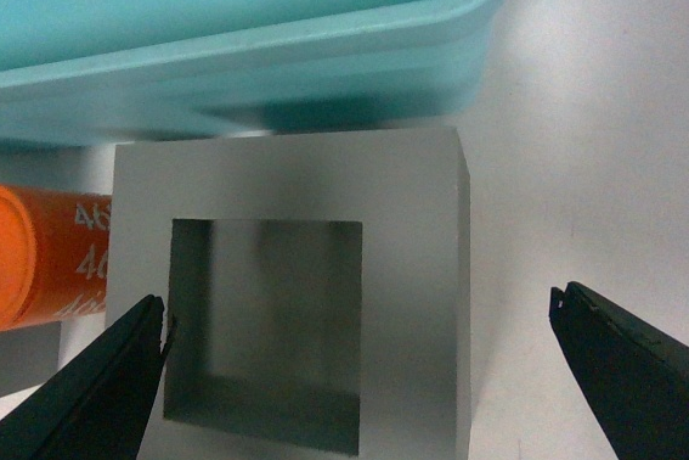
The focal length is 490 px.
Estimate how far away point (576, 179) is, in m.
0.167
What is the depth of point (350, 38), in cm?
9.6
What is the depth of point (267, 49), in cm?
10.1
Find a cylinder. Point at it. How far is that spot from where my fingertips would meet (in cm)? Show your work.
Where the fingertips would meet: pixel (339, 299), depth ≈ 10.0 cm
Cylinder: pixel (21, 252), depth ≈ 14.4 cm
Forward = object depth - fingertip depth = 14.4 - 10.0 = 4.4 cm
Right of the fingertips ≈ -9.2 cm
Down from the fingertips ≈ -0.4 cm
Distance = √(forward² + right² + down²) = √(4.4² + (-9.2)² + (-0.4)²) = 10.2 cm
